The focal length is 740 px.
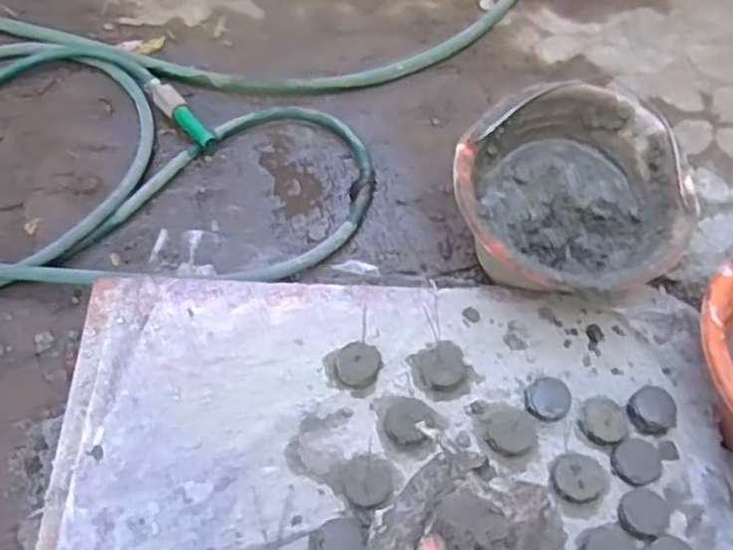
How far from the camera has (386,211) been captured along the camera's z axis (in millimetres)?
933

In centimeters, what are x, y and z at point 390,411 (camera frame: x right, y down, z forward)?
(2.4, 13.7, 74.1)

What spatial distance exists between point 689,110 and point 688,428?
49.9 centimetres

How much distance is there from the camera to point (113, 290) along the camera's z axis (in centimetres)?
78.4

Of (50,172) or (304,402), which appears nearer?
(304,402)

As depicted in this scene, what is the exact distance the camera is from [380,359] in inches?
30.17

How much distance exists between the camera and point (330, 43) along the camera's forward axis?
3.487 ft

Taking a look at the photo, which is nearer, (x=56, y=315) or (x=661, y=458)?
(x=661, y=458)

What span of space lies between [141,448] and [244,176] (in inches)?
15.06

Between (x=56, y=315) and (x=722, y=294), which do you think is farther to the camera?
(x=56, y=315)

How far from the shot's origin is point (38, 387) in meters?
0.796

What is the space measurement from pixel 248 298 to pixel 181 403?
5.28 inches

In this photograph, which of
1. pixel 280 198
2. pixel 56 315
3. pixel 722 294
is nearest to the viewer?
pixel 722 294

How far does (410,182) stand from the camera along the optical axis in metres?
0.957

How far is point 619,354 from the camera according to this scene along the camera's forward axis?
0.782 m

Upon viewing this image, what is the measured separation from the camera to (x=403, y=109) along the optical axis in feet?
3.324

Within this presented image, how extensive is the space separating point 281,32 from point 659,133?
0.553 meters

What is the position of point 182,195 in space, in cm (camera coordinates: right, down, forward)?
(-23.4, -10.1, 92.8)

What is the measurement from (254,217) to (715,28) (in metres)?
0.753

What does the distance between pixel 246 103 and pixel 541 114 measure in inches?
15.73

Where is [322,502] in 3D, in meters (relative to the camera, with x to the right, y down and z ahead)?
(-0.041, 0.215, 0.695)

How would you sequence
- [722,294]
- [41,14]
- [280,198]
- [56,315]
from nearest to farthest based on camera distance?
[722,294] < [56,315] < [280,198] < [41,14]

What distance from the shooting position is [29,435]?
0.770m
